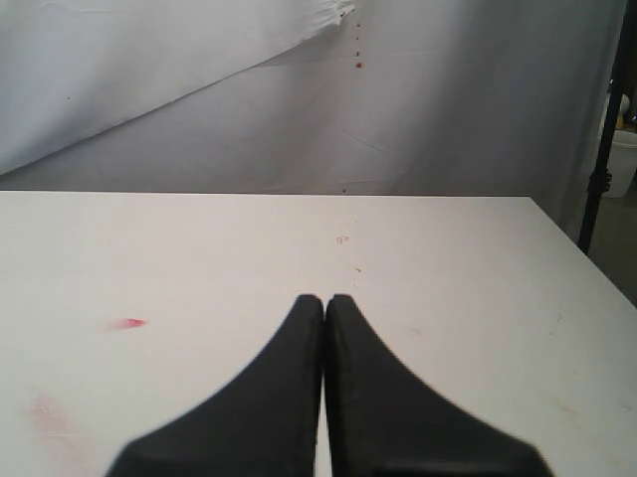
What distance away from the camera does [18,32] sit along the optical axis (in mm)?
862

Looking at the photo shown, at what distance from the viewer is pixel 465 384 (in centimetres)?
39.9

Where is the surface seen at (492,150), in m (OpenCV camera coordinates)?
(0.361, -0.141, 1.018)

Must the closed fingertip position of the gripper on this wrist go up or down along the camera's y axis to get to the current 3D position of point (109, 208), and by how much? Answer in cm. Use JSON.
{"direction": "up", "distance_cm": 4.8}

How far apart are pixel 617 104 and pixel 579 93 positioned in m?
0.07

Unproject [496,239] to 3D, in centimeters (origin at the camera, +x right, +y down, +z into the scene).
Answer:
(22.3, 2.7, 61.5)

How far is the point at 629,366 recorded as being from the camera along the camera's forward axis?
0.42 metres

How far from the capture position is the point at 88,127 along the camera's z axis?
94.5 centimetres

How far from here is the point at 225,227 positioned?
2.054 feet

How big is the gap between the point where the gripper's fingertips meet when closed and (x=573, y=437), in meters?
0.32

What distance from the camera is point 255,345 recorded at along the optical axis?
1.418ft

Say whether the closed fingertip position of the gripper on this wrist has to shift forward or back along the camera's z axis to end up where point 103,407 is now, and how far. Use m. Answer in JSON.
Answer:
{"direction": "forward", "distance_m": 0.248}

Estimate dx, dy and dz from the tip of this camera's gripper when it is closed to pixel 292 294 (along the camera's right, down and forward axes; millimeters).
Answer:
(-27, 44, 381)

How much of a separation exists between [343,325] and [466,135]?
3.182 ft

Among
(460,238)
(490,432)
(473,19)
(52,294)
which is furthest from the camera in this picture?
(473,19)

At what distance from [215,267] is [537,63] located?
0.76 meters

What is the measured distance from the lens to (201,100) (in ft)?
3.09

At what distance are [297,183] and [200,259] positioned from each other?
49.6 cm

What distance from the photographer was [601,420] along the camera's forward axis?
369mm

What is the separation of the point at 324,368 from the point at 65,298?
45.8 centimetres

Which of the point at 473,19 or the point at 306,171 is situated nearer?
the point at 473,19

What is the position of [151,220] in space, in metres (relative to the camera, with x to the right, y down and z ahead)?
(-0.215, 0.002, 0.637)

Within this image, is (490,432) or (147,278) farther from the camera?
(147,278)

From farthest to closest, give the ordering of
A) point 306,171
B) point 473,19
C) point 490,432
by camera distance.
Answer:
point 306,171 > point 473,19 > point 490,432

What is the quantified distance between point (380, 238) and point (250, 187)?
48.1cm

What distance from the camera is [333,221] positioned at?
2.124 feet

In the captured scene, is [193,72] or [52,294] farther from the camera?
[193,72]
